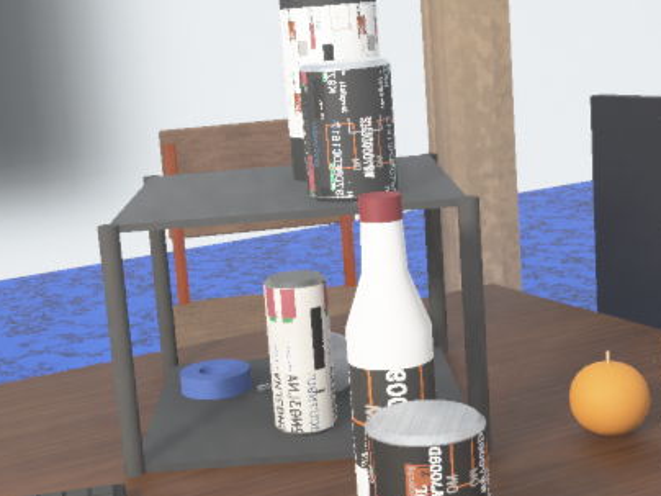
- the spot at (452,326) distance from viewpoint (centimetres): 135.7
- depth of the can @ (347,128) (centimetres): 95.1
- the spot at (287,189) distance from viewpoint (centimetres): 106.3
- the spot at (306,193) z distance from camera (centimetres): 102.6
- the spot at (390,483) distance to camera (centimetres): 72.2
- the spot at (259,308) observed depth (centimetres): 260.6
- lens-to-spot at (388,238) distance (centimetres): 82.4
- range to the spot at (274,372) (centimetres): 102.3
